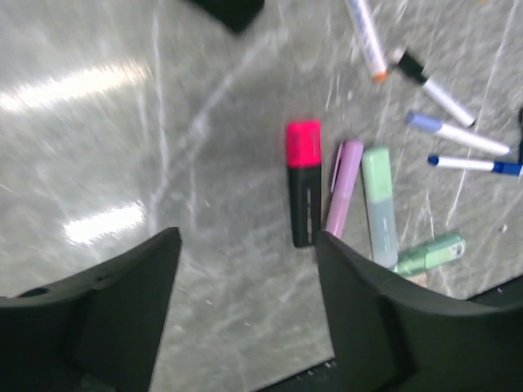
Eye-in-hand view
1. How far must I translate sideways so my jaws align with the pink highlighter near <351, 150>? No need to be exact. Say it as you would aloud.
Eight centimetres to the right
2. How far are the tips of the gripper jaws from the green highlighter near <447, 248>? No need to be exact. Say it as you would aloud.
Twenty-six centimetres
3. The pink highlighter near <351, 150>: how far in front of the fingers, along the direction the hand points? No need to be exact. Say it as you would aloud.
Eleven centimetres
